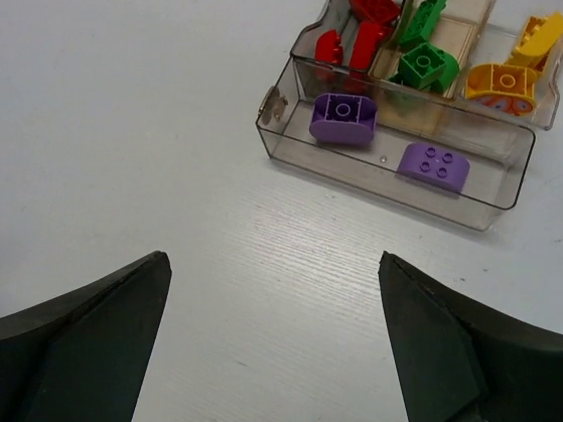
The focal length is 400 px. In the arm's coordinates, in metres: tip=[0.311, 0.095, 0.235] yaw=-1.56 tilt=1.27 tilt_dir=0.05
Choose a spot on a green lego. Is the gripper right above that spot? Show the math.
Green lego: pixel (423, 64)
Going straight down, the gripper lands at: (315, 328)
Error right in the picture: about 0.113 m
Error up in the picture: about 0.243 m
Picture right, in the arm's axes = (cos(yaw), sin(yaw)) = (cos(-1.56), sin(-1.56)) = (0.011, -1.000)
Picture up, in the arm's axes = (-sin(yaw), cos(yaw)) = (1.000, 0.011)
Move = error right * picture right + error up * picture up = 0.113 * (0.011, -1.000) + 0.243 * (1.000, 0.011) = (0.244, -0.110) m
New position = tip + move = (0.311, 0.095) + (0.244, -0.110) = (0.555, -0.015) m
Distance to move = sqrt(0.244^2 + (-0.110)^2) = 0.268 m
Lined up (within 0.02 m)? 0.268 >= 0.02, so no
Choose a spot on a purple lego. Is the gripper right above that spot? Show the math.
Purple lego: pixel (342, 117)
Going straight down, the gripper lands at: (315, 328)
Error right in the picture: about 0.032 m
Error up in the picture: about 0.188 m
Picture right, in the arm's axes = (cos(yaw), sin(yaw)) = (cos(-1.56), sin(-1.56)) = (0.011, -1.000)
Picture up, in the arm's axes = (-sin(yaw), cos(yaw)) = (1.000, 0.011)
Move = error right * picture right + error up * picture up = 0.032 * (0.011, -1.000) + 0.188 * (1.000, 0.011) = (0.188, -0.030) m
New position = tip + move = (0.311, 0.095) + (0.188, -0.030) = (0.499, 0.065) m
Distance to move = sqrt(0.188^2 + (-0.030)^2) = 0.190 m
Lined up (within 0.02 m)? 0.190 >= 0.02, so no
